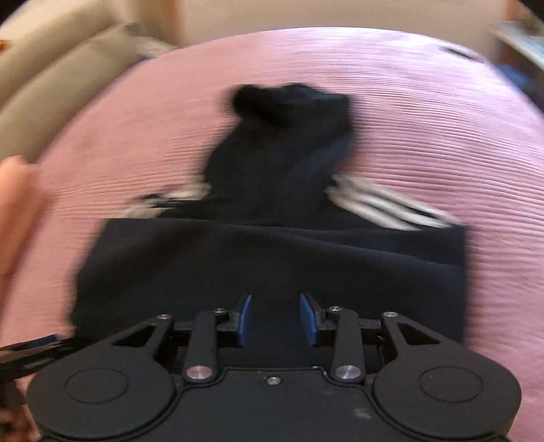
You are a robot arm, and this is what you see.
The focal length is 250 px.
<question>Estimate the camera's range to the pink quilted bedspread at <424, 112>. Measure in cm.</question>
<answer>39.9</answer>
<question>Camera distance of the point at <430, 137> (cm)?</question>
<answer>35.6</answer>
<question>i need the depth for the point at <309, 59>
Measure in cm.</question>
<answer>60.7</answer>
<question>Estimate how far the point at <128, 101> lies from the pink quilted bedspread at <424, 112> in the physical scene. Measure in cm.</question>
<answer>91.9</answer>
